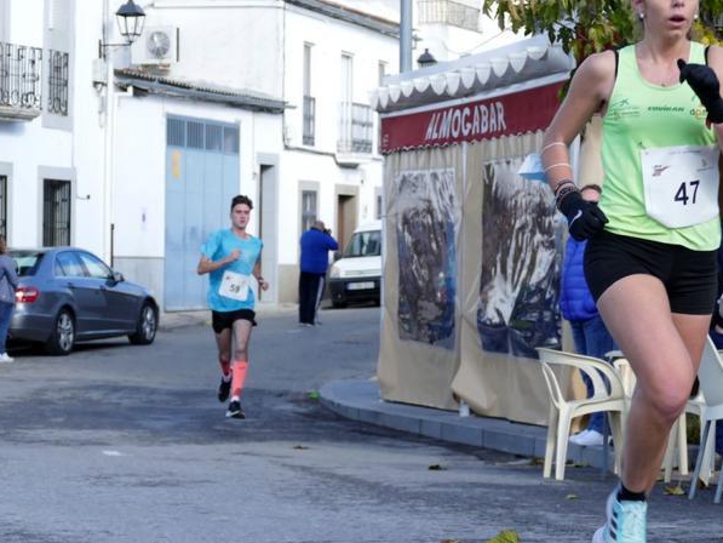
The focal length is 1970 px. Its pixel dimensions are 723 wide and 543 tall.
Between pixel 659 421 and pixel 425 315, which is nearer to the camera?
pixel 659 421

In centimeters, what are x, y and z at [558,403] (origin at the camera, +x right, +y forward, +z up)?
(116, 1151, -77)

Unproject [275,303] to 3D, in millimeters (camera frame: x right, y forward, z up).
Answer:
(-1891, 43286, -706)

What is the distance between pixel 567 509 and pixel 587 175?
4363 mm

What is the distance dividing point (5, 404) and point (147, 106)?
21435 mm

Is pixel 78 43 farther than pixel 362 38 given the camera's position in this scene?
No

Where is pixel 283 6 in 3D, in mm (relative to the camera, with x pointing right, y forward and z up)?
(-1742, 44187, 5948)

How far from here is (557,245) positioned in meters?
14.0

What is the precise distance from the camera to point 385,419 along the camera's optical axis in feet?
53.0

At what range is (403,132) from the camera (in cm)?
1662

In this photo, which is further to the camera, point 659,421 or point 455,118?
point 455,118

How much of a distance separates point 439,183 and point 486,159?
103 centimetres

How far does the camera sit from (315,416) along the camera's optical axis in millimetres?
16952

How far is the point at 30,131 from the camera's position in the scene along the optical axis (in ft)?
111

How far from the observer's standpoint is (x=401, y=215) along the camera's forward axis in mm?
16776

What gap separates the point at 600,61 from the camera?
6.14m

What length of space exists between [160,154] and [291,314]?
4059 mm

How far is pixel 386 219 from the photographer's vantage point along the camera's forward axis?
17.1m

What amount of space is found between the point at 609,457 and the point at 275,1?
3298 cm

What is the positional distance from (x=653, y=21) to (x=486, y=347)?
924 cm

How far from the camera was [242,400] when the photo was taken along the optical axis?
18.4 metres

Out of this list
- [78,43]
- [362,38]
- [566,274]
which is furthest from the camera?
[362,38]

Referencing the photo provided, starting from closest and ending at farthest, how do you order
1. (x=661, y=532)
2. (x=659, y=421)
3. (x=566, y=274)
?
1. (x=659, y=421)
2. (x=661, y=532)
3. (x=566, y=274)
